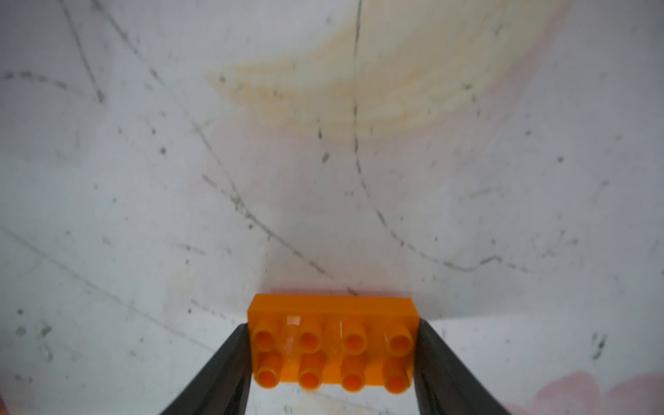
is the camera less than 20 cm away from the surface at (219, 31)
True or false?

True

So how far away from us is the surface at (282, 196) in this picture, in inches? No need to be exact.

About 4 in

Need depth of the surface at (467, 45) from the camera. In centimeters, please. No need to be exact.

About 8 cm

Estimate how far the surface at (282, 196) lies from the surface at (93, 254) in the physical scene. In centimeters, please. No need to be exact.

About 9 cm

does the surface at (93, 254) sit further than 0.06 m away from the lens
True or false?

True

